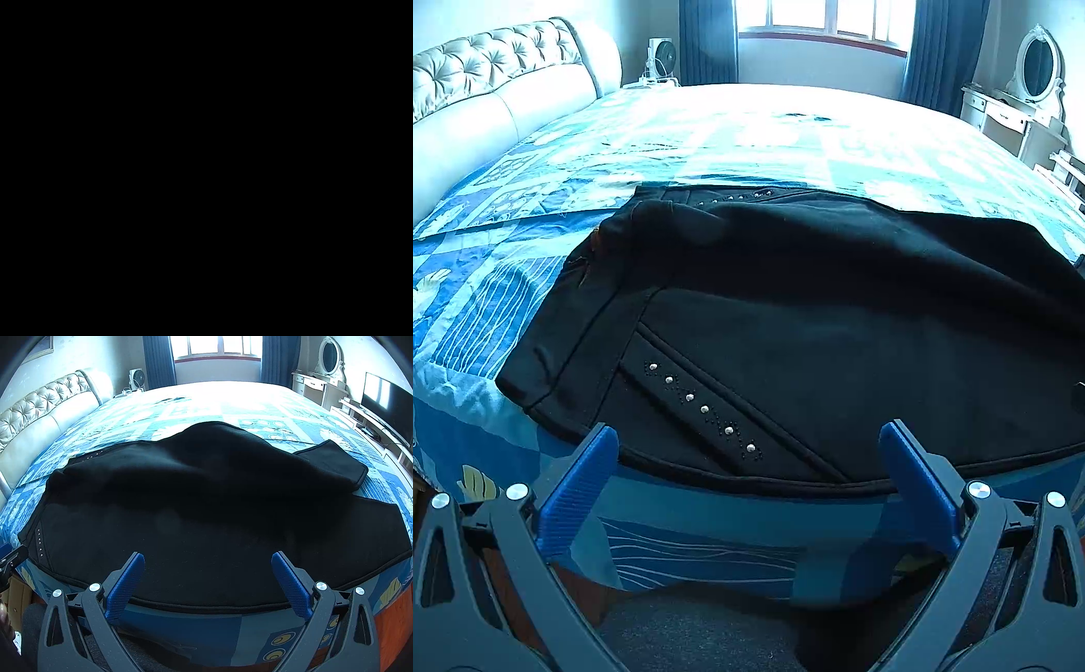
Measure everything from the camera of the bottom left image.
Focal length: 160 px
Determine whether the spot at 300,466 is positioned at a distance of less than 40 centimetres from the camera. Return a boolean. true
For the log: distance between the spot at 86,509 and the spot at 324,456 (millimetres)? 443 millimetres
